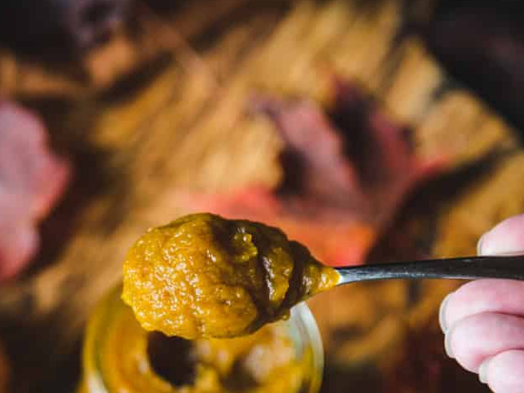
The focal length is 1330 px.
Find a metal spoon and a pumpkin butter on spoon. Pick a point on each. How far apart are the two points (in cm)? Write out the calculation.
Metal spoon: at (455, 268), depth ≈ 34.2 cm
Pumpkin butter on spoon: at (218, 277), depth ≈ 32.8 cm
Gap in the image plane ≈ 6.1 cm
Depth gap = 34.2 − 32.8 = 1.4 cm
Straight-line distance = √(gap in the image plane² + depth gap²) = √(6.1² + 1.4²) = 6.3 cm
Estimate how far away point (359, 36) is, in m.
0.48
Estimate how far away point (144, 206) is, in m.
0.46
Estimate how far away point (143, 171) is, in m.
0.46
